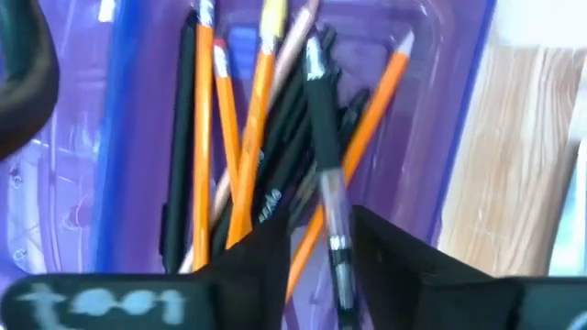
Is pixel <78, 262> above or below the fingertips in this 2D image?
Pixel <78, 262> appears below the fingertips in the 2D image.
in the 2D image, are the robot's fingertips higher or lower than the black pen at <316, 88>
The robot's fingertips are lower in the 2D image.
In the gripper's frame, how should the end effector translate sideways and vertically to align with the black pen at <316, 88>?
Go 1 millimetre left and 44 millimetres up.
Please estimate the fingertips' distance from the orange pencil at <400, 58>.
Around 75 millimetres, I'd say.
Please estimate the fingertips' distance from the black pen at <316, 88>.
Around 54 millimetres, I'd say.
